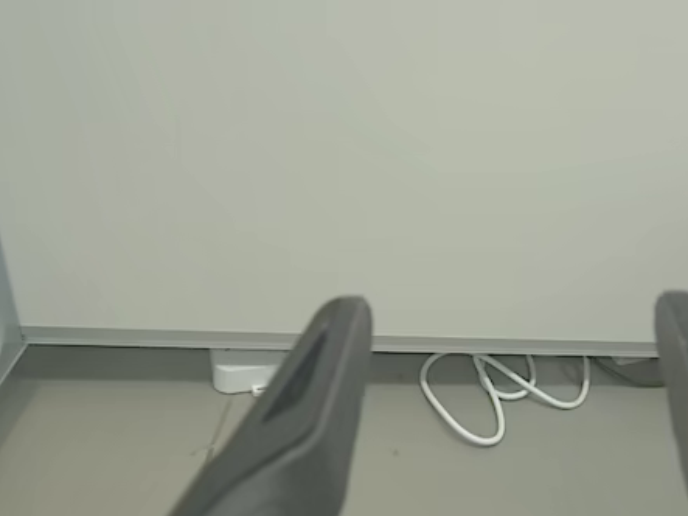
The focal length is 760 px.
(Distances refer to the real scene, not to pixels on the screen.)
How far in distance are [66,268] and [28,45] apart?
0.693 feet

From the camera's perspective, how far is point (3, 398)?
0.859 m

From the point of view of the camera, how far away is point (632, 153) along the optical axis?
0.687 m

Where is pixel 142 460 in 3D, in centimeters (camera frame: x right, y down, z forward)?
(-18.3, 19.2, 77.9)

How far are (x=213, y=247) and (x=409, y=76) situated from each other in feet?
0.826

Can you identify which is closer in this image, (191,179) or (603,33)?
(603,33)

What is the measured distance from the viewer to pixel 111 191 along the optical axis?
749 millimetres

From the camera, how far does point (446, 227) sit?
74.2cm

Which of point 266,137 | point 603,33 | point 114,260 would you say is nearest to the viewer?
point 603,33

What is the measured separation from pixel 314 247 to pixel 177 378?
234 mm

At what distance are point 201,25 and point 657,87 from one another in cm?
39.7

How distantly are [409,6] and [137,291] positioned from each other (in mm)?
383

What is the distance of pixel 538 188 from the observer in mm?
714

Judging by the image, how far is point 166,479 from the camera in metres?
0.758

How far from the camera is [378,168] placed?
2.349 ft

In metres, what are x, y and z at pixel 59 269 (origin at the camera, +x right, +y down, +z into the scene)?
(-0.258, 0.011, 0.795)

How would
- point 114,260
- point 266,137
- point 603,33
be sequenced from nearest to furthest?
point 603,33, point 266,137, point 114,260

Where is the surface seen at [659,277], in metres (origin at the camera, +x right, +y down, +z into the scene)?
(0.331, 0.021, 0.753)

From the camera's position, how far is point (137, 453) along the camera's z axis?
79.0 centimetres

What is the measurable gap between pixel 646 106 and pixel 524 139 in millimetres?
119

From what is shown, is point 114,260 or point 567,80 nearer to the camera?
point 567,80

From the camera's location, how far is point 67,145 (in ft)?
2.387
